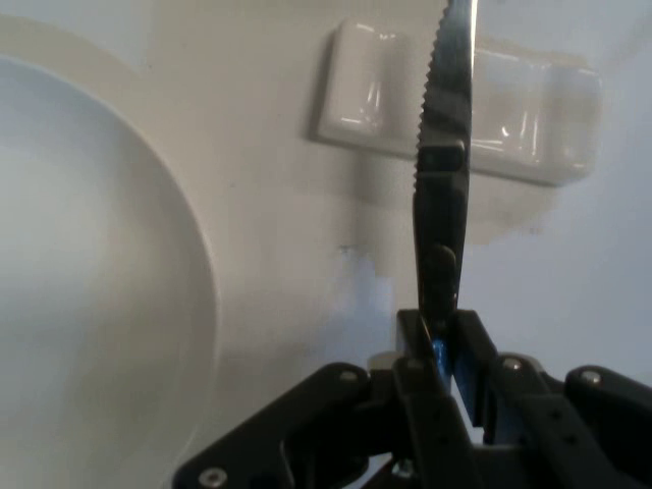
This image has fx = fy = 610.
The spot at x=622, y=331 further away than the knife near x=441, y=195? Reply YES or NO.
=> YES
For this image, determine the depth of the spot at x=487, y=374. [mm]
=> 141mm
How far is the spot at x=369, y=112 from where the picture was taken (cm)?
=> 23.5cm
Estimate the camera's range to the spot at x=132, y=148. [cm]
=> 22.2cm
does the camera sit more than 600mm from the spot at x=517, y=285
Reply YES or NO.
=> NO
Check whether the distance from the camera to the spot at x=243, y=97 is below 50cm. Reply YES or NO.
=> YES
